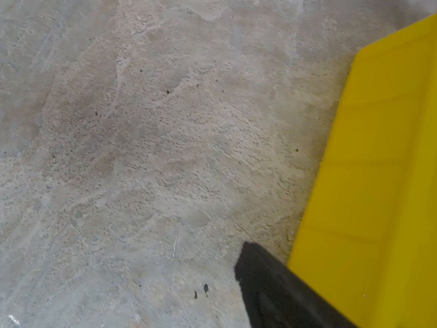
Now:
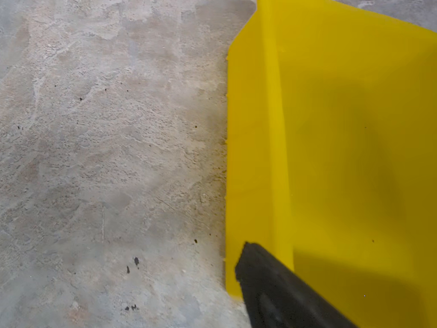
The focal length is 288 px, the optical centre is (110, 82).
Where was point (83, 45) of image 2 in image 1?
[177, 25]
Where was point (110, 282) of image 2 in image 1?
[175, 303]
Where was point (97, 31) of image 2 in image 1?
[197, 7]
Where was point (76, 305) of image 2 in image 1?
[138, 318]
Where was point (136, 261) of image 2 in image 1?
[206, 288]
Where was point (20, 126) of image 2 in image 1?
[98, 113]
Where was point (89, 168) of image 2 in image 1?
[168, 176]
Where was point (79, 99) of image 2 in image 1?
[166, 92]
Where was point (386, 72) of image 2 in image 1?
out of view
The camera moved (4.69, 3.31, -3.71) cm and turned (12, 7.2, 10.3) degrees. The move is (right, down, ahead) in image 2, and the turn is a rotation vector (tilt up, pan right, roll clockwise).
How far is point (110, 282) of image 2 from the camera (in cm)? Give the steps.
In image 1: (175, 303)
Lens distortion: small, but non-square pixels can throw off triangulation
Estimated depth: about 19.5 cm
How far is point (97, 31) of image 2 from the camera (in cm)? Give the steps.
In image 1: (197, 7)
Lens distortion: small, but non-square pixels can throw off triangulation
Estimated depth: about 28.8 cm
